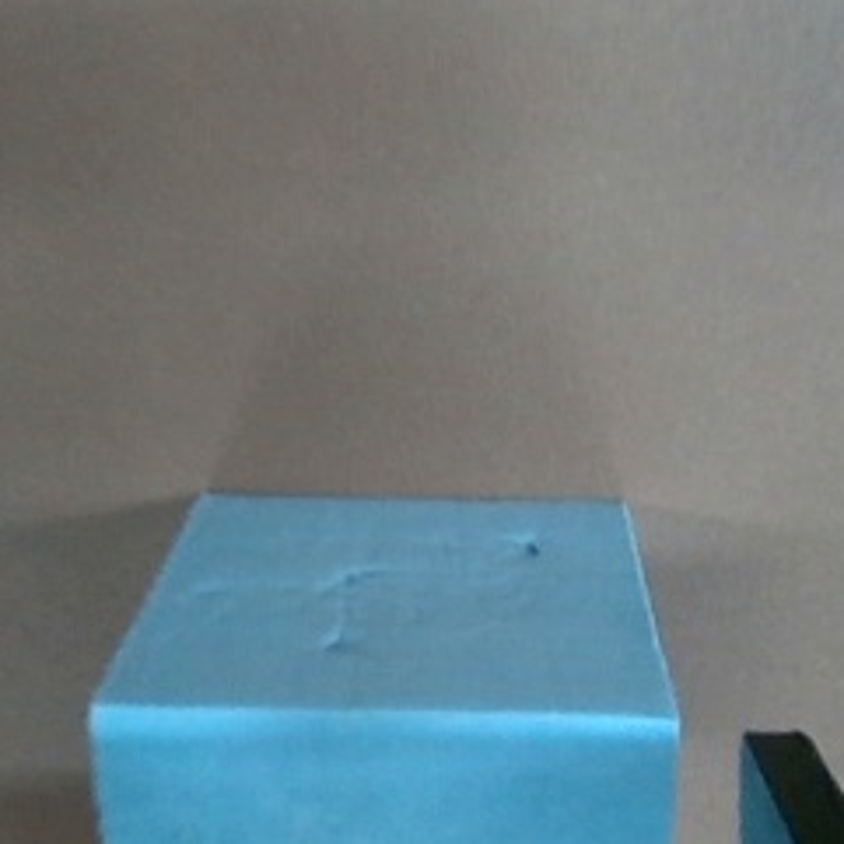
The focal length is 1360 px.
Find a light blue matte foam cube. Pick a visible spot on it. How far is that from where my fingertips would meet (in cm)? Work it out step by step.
Where the fingertips would meet: pixel (342, 761), depth ~ 16.4 cm
Light blue matte foam cube: pixel (390, 726), depth ~ 13.9 cm
Ahead = object depth - fingertip depth = 13.9 - 16.4 = -2.5 cm
Right of the fingertips ~ 0.7 cm
Down from the fingertips ~ -1.3 cm
Distance = sqrt(ahead**2 + right**2 + down**2) = sqrt((-2.5)**2 + 0.7**2 + (-1.3)**2) = 2.9 cm
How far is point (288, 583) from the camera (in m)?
0.169
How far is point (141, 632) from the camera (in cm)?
15.5
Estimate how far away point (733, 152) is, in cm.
18.2
